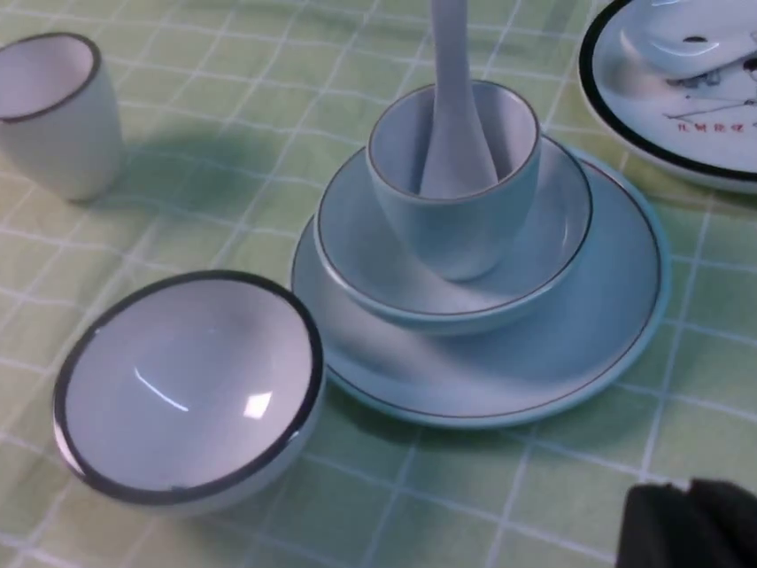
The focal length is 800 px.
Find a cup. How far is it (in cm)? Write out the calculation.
Pixel: (47, 120)
Edge pixels: (7, 156), (106, 72)
Apparent size = sqrt((106 - 7)^2 + (156 - 72)^2) = 130 px
Physical size: about 7.1 cm
Distance = focal length * physical size / apparent size = 800 * 7.1 / 130 = 43.7 cm
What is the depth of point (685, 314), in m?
0.388
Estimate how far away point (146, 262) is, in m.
0.454
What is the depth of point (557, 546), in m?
0.330
